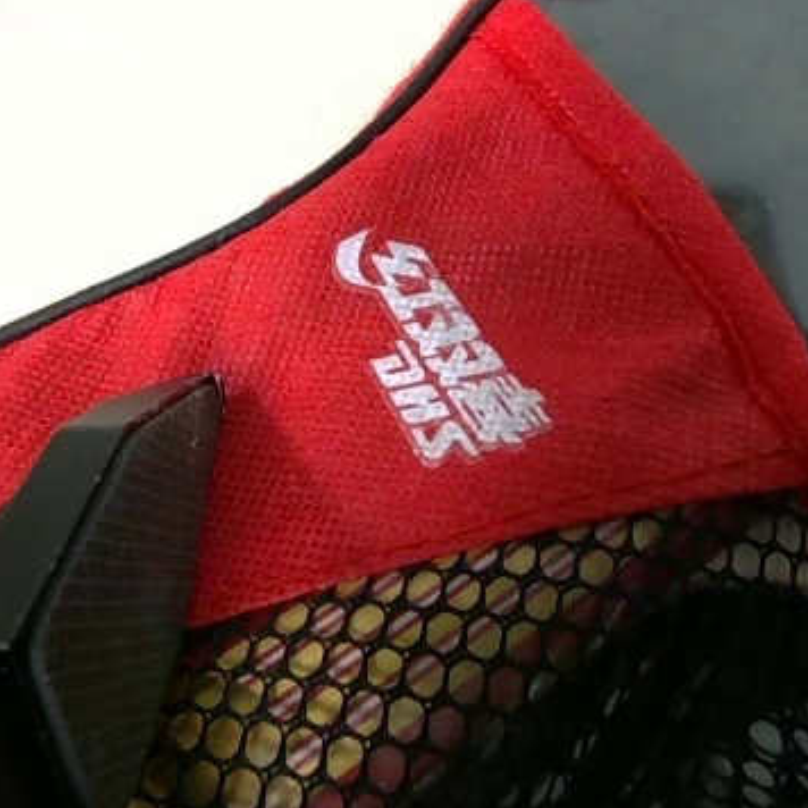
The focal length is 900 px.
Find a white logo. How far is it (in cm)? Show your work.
Pixel: (455, 396)
Edges: (373, 373), (473, 320)
Size in the image = √((473 - 373)² + (373 - 320)²) = 113 px
Actual size ≈ 1.4 cm
Depth = focal length · actual size / size in the image = 900 · 1.4 / 113 = 11.2 cm
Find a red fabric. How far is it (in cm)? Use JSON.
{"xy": [575, 237], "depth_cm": 10.7}
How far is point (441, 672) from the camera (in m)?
0.087
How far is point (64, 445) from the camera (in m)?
0.079
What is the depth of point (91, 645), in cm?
6.7
